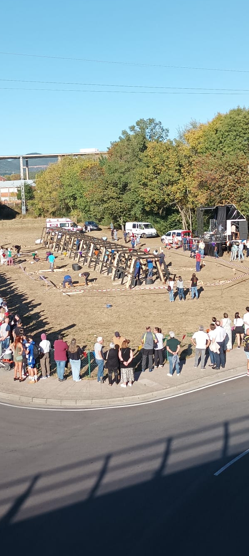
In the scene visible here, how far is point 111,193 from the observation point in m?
58.5

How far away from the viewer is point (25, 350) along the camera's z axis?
50.0 ft

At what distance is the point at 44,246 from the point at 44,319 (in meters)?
26.9

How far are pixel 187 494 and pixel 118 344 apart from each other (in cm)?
629

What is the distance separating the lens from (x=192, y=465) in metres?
9.97

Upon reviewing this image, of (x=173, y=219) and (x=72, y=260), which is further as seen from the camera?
(x=173, y=219)

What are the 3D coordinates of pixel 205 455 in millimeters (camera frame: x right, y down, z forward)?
(1544, 3390, 10353)

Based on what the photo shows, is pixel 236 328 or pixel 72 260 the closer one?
pixel 236 328

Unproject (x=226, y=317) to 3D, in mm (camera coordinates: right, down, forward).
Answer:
(3232, 1235, 16985)

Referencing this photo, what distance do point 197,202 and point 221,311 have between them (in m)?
28.5

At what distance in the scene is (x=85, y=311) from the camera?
24814mm

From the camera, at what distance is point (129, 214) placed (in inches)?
2366

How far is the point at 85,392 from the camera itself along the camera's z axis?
14.1m

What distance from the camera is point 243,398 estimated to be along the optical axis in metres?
13.5

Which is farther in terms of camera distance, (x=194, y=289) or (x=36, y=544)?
(x=194, y=289)

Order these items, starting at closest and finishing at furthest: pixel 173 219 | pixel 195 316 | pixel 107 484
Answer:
pixel 107 484 → pixel 195 316 → pixel 173 219

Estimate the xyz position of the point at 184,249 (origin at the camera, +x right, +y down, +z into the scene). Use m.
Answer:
(5.17, -2.53, 46.40)

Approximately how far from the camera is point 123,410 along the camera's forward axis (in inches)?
514

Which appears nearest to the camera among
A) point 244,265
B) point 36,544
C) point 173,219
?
point 36,544

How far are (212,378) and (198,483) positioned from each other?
6.02 meters

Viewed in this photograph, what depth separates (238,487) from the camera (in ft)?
30.1

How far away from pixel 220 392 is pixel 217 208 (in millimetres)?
32545

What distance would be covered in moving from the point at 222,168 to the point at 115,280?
17.8 meters
